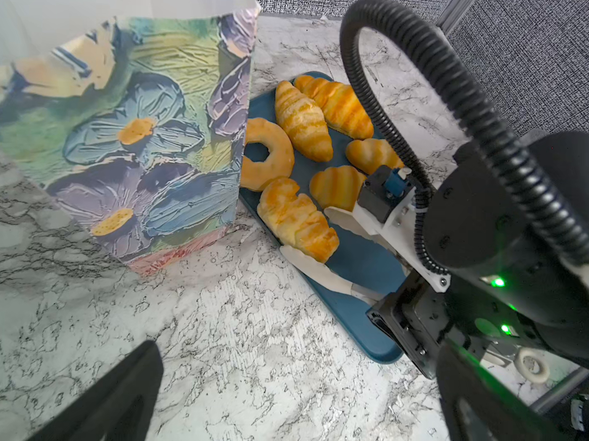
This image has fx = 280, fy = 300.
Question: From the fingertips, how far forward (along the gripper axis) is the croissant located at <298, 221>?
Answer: 22.3 centimeters.

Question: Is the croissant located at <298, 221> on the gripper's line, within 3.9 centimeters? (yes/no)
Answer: No.

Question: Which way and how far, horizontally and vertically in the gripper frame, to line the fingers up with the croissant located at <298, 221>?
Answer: Right by 0.6 centimeters and down by 8.7 centimeters.

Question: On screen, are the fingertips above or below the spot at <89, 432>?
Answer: Above.

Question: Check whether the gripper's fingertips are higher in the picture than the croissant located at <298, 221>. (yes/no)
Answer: No.

